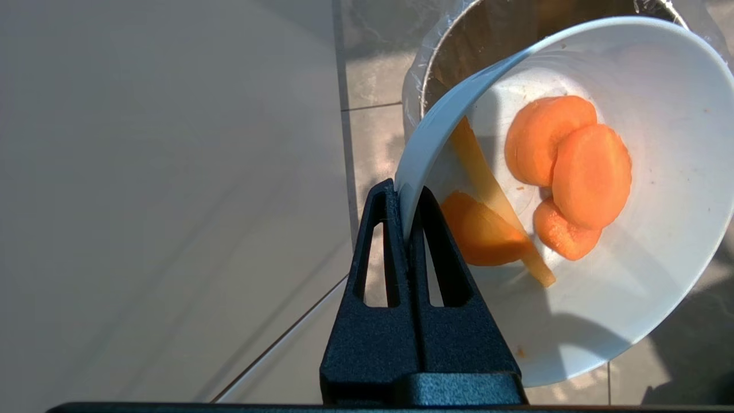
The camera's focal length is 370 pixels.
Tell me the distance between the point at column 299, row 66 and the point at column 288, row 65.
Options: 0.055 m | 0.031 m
0.031 m
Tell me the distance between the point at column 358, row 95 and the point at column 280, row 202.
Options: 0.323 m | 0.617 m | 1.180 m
0.323 m
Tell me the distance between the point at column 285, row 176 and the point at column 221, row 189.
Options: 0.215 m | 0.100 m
0.100 m
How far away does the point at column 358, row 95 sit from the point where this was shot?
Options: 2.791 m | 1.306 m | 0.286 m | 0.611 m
0.611 m
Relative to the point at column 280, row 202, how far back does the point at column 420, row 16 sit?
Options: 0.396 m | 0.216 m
0.216 m
